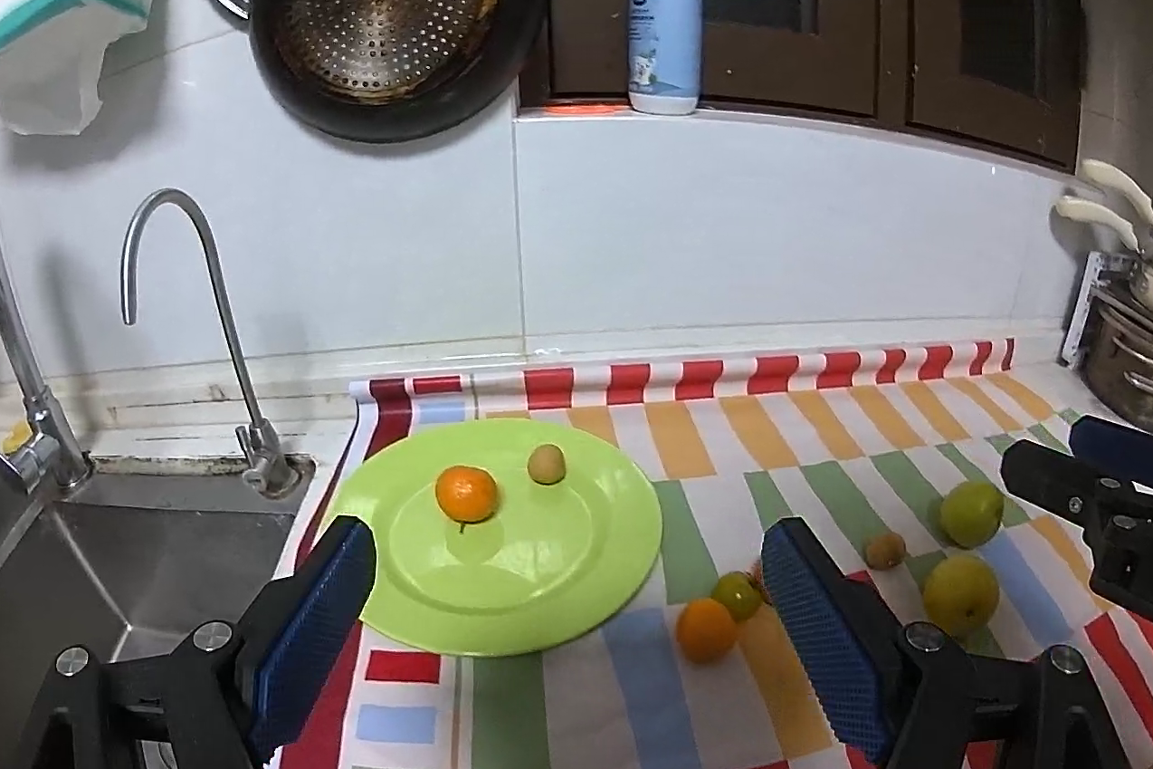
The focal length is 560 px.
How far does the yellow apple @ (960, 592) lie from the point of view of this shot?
9.4 inches
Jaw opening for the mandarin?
1.6 inches
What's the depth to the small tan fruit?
15.2 inches
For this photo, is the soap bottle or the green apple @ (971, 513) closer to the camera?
The green apple
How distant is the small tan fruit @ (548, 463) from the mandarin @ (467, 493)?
2.7 inches
